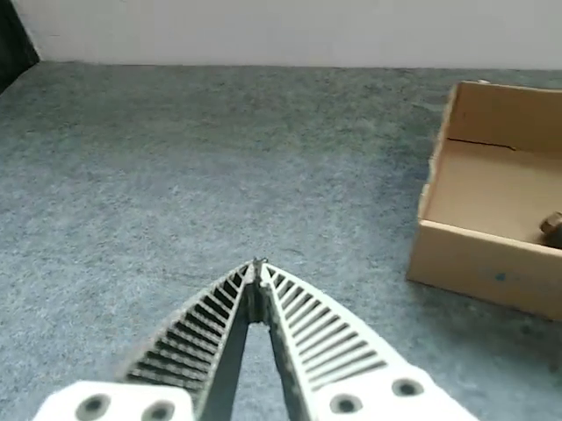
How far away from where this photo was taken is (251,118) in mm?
386

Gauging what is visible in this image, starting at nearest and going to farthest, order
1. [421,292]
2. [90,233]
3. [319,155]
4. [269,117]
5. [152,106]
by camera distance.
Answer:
[421,292] < [90,233] < [319,155] < [269,117] < [152,106]

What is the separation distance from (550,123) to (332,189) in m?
0.161

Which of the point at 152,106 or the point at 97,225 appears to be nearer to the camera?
the point at 97,225

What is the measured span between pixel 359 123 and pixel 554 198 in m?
0.163

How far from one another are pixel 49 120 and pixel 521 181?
0.445 meters

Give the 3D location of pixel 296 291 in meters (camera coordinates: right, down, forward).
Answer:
(0.004, 0.023, 0.112)

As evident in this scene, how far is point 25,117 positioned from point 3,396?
32.1 cm

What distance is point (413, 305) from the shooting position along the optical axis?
22.8 centimetres

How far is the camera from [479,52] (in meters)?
0.397

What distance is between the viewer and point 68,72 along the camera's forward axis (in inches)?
19.70

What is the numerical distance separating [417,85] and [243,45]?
197 mm

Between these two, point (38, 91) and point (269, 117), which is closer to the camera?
point (269, 117)

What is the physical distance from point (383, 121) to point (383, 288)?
0.180 m

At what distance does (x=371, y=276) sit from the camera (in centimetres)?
24.5

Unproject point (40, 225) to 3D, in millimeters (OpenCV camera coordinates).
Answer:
(-186, 11, 308)

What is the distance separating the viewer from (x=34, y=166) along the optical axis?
1.197 ft

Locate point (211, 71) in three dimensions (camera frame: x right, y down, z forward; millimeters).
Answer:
(-82, -164, 464)

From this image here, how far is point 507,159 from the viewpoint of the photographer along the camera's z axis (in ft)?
0.992

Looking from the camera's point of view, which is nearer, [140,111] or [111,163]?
[111,163]

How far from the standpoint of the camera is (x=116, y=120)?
40.8 cm

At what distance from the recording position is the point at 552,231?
9.18 inches

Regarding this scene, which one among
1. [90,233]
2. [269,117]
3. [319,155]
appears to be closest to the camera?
[90,233]
